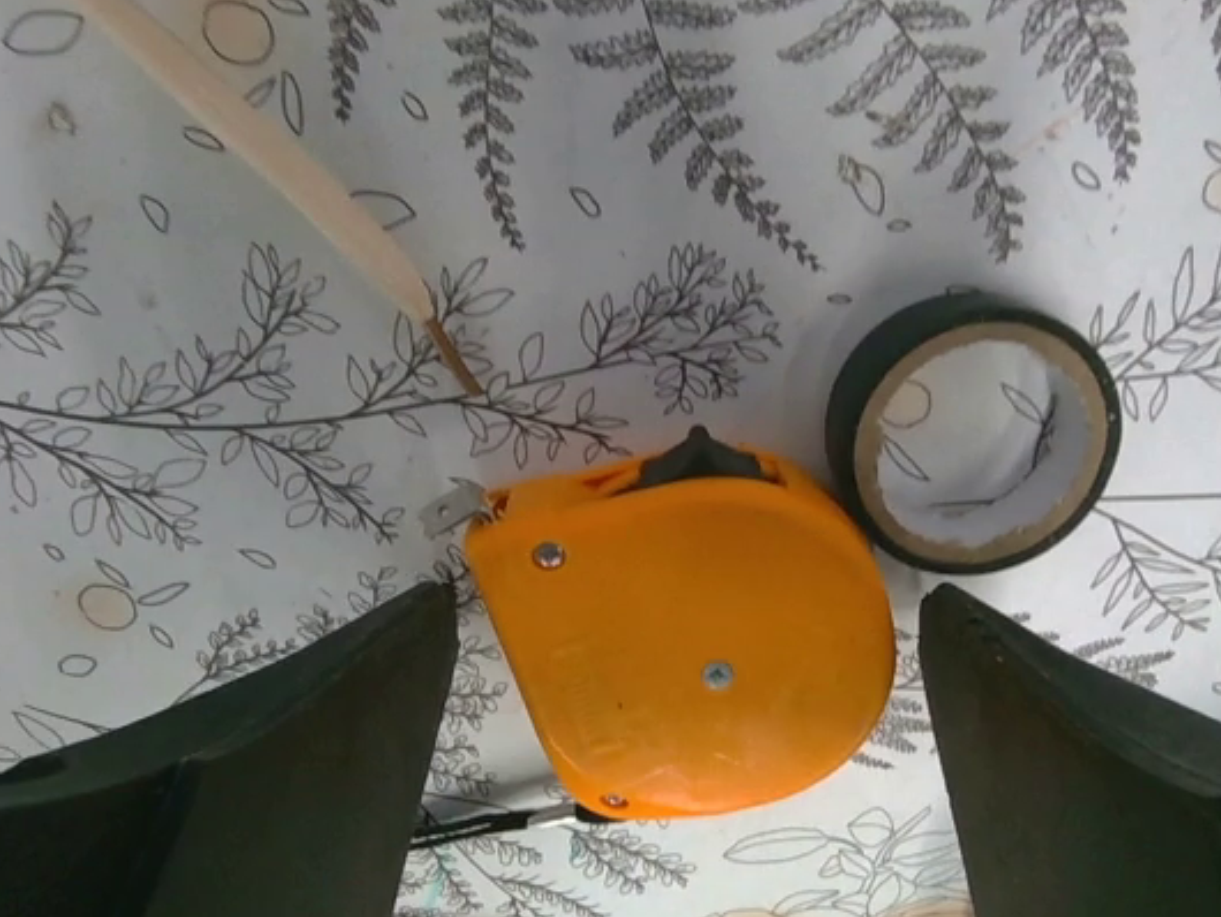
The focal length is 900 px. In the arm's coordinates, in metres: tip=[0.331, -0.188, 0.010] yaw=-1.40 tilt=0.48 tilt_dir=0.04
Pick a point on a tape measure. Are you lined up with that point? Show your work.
Tape measure: at (687, 604)
Going straight down, the gripper lands at: (683, 602)
Gap right in the image ≈ 0.000 m
Gap up in the image ≈ 0.010 m
Image right, in the arm's axes = (cos(yaw), sin(yaw)) = (cos(-1.40), sin(-1.40)) = (0.170, -0.985)
Image up, in the arm's axes = (-sin(yaw), cos(yaw)) = (0.985, 0.170)
Move = gap right * image right + gap up * image up = 0.000 * (0.170, -0.985) + 0.010 * (0.985, 0.170) = (0.010, 0.002) m
Goal = tip + move = (0.331, -0.188) + (0.010, 0.002) = (0.341, -0.186) m
Length of the move = sqrt(0.010^2 + 0.002^2) = 0.010 m
Lined up (within 0.02 m)? 0.010 < 0.02, so yes
